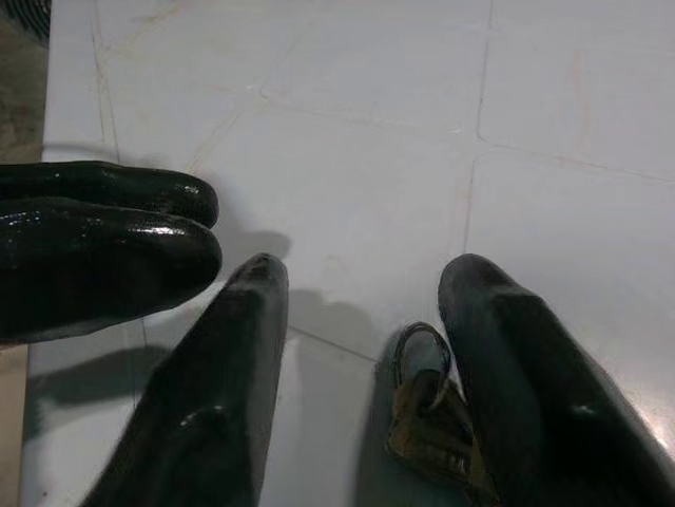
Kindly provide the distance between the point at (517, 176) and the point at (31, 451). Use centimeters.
16.4 centimeters
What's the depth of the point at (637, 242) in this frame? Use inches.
5.0 inches
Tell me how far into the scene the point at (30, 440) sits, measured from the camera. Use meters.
0.108 meters
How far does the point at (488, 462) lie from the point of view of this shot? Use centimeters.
7.9 centimeters
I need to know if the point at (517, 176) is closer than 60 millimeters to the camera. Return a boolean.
false
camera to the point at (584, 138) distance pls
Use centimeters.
16.2 centimeters
